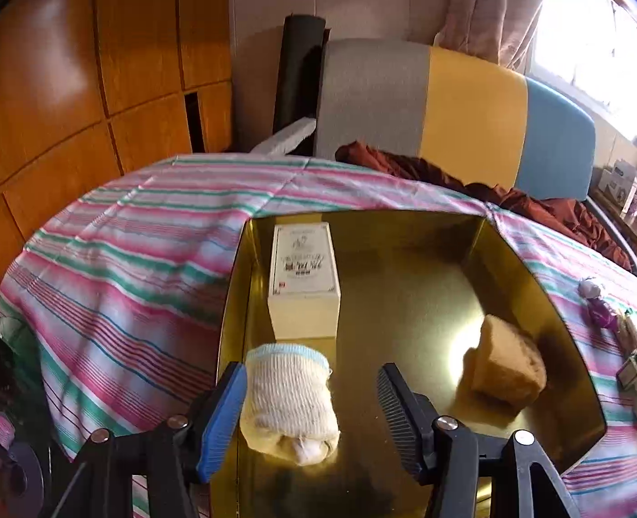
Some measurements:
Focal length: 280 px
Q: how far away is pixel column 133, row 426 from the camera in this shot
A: 15.0 cm.
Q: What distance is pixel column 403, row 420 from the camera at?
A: 7.3 cm.
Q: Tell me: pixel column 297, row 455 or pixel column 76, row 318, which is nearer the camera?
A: Pixel column 297, row 455.
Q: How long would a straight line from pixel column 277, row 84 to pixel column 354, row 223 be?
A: 115.5 cm.
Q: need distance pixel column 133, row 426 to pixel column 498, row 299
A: 37.0 cm.
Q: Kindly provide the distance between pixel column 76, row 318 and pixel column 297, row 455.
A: 29.8 cm.
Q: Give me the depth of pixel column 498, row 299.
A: 25.8 cm.
